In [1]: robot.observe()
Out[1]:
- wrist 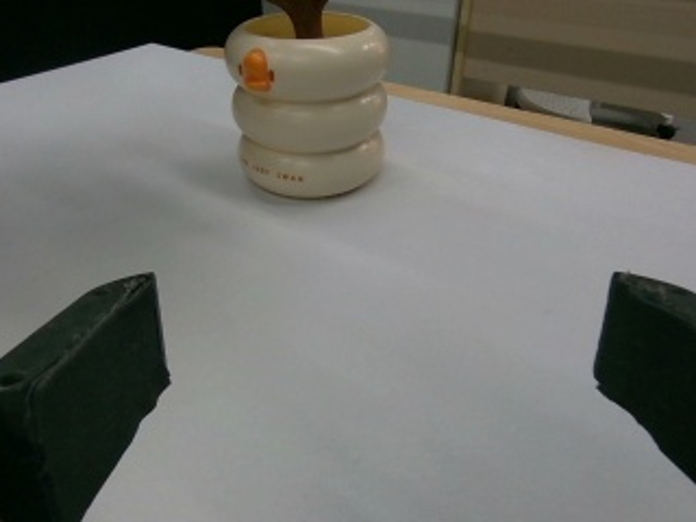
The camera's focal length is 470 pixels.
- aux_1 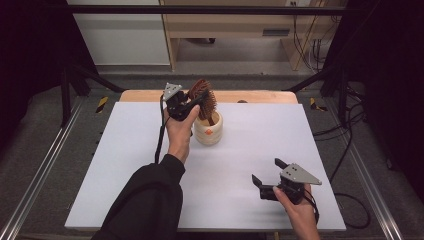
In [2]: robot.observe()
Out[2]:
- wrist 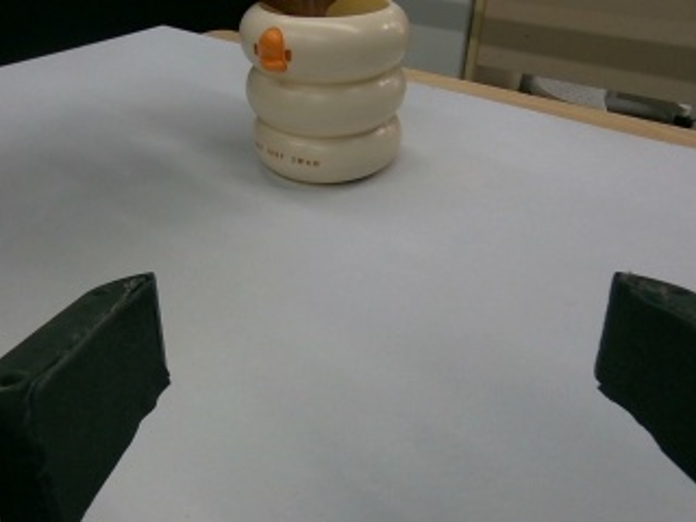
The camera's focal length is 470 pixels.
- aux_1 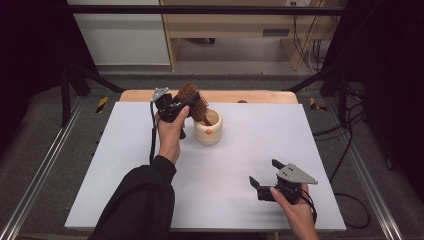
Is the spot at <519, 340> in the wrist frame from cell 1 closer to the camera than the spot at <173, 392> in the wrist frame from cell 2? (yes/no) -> no
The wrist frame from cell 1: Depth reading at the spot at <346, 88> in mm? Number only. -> 275
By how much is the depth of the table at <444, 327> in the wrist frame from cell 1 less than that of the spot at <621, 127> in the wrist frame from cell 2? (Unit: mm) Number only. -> 190
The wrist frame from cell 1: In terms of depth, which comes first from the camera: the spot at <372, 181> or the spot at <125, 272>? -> spot at <125, 272>
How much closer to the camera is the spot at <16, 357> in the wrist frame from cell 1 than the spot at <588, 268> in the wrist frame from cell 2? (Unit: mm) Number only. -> 188
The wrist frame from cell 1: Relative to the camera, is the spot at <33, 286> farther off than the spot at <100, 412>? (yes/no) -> yes
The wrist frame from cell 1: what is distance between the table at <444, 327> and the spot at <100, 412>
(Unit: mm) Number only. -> 179
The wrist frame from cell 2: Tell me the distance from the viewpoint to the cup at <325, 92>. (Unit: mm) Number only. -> 270
